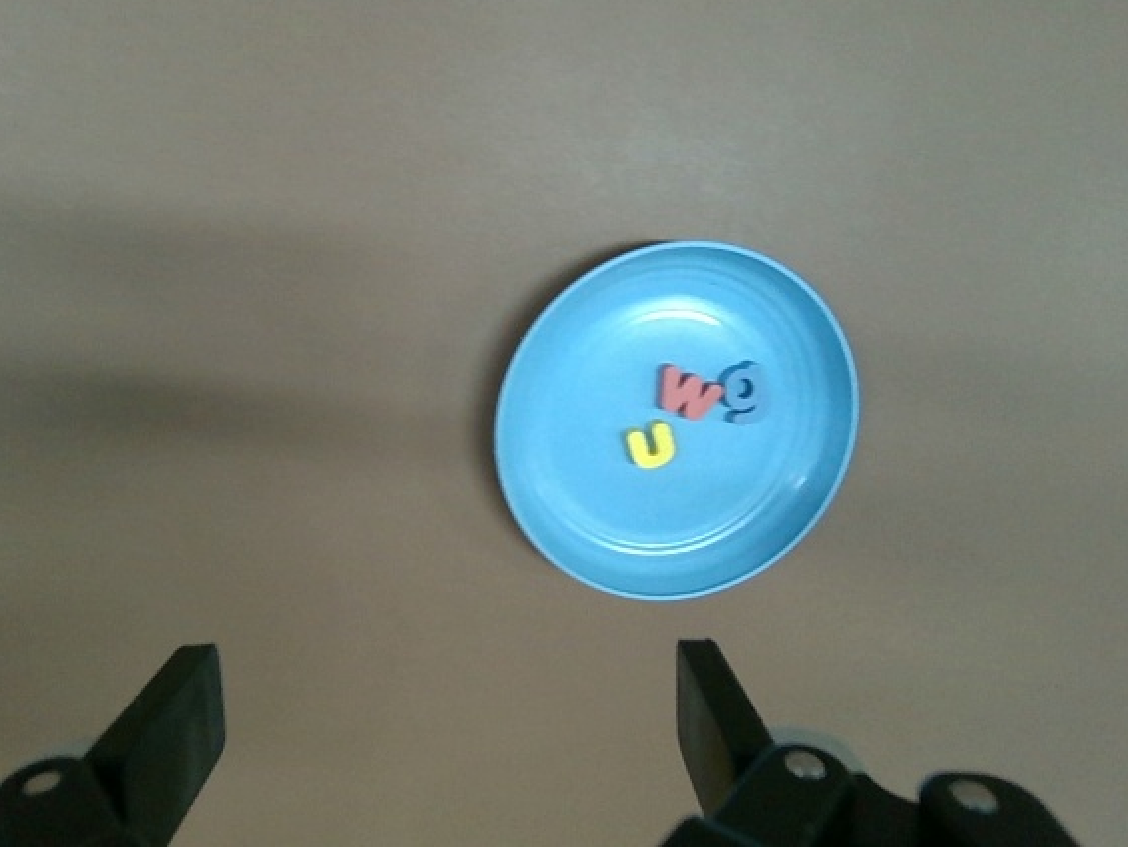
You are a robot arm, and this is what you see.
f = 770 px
The physical width of the blue plate comes out to 19.5 centimeters.
